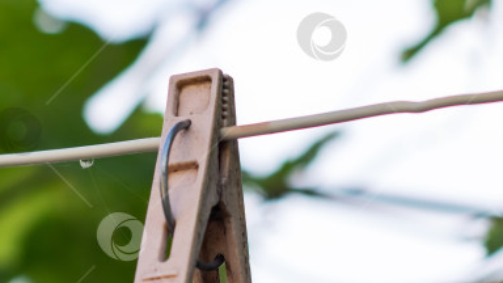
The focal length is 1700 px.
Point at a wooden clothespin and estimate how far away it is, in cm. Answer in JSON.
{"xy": [198, 224], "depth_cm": 39.2}
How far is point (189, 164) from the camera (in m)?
0.408
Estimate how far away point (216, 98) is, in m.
0.419
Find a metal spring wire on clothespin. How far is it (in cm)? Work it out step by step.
Location: (165, 193)
Opposite edges: (165, 138), (199, 269)
Size in pixels = √((199 - 165)² + (269 - 138)²) = 135 px
Actual size ≈ 3.3 cm
Depth = focal length · actual size / size in pixels = 1700 · 3.3 / 135 = 41.6 cm
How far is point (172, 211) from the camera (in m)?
0.398
